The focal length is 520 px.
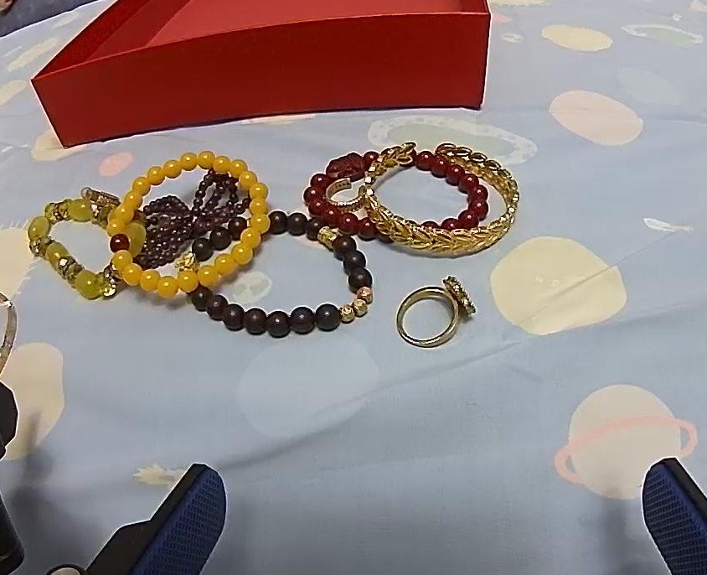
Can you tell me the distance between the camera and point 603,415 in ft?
0.440

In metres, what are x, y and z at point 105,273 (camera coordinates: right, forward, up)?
(-0.097, 0.186, 0.007)

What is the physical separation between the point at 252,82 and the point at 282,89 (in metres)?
0.015

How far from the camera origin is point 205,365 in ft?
0.535

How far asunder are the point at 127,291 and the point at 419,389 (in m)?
0.118

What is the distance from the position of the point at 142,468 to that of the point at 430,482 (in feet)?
0.282

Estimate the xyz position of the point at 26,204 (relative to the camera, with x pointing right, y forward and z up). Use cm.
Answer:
(-17.9, 24.0, 4.8)

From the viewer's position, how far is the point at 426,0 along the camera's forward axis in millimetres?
341

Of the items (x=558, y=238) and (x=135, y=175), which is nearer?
(x=558, y=238)

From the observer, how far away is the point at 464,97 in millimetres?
233

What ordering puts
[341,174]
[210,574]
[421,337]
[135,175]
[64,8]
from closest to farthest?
[210,574] → [421,337] → [341,174] → [135,175] → [64,8]

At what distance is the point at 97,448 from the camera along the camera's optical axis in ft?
0.487

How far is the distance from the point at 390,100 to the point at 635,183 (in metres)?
0.119

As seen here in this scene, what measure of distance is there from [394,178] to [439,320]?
7.3 centimetres

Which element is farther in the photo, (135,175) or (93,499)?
(135,175)

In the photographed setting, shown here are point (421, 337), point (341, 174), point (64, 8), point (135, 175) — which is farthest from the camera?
point (64, 8)

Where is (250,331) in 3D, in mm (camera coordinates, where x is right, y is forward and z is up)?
(-34, 168, -14)

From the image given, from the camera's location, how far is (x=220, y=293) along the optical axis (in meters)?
0.182

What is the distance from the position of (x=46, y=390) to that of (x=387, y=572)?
136 millimetres

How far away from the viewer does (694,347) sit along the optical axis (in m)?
0.143

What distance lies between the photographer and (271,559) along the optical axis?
12.2cm

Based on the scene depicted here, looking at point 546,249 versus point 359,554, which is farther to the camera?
point 546,249

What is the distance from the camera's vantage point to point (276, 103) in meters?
0.245
